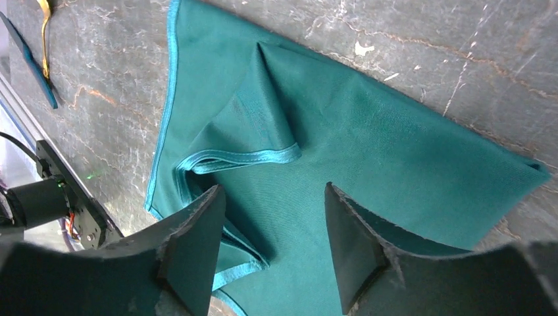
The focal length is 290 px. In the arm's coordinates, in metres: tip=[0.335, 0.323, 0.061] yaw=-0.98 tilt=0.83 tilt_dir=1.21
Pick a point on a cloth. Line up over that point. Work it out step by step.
Cloth: pixel (281, 124)
Where the gripper would land: (316, 168)
Offset right in the picture ~ -0.015 m
Offset up in the picture ~ 0.031 m
Picture right, in the arm's axes = (cos(yaw), sin(yaw)) = (cos(-0.98), sin(-0.98)) = (0.557, -0.830)
Picture up, in the arm's axes = (-sin(yaw), cos(yaw)) = (0.830, 0.557)
Move = offset right * picture right + offset up * picture up = -0.015 * (0.557, -0.830) + 0.031 * (0.830, 0.557) = (0.017, 0.030) m
New position = tip + move = (0.335, 0.323) + (0.017, 0.030) = (0.352, 0.353) m
Length of the move = sqrt(0.017**2 + 0.030**2) = 0.034 m
Lined up to begin with (within 0.02 m)? 0.034 >= 0.02, so no
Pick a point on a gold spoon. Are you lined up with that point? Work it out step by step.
Gold spoon: pixel (45, 72)
Where the gripper would land: (316, 168)
Offset right in the picture ~ -0.412 m
Offset up in the picture ~ 0.073 m
Picture right, in the arm's axes = (cos(yaw), sin(yaw)) = (cos(-0.98), sin(-0.98)) = (0.557, -0.830)
Picture up, in the arm's axes = (-sin(yaw), cos(yaw)) = (0.830, 0.557)
Move = offset right * picture right + offset up * picture up = -0.412 * (0.557, -0.830) + 0.073 * (0.830, 0.557) = (-0.169, 0.383) m
New position = tip + move = (0.335, 0.323) + (-0.169, 0.383) = (0.166, 0.706) m
Length of the move = sqrt((-0.169)**2 + 0.383**2) = 0.419 m
Lined up (within 0.02 m)? 0.419 >= 0.02, so no
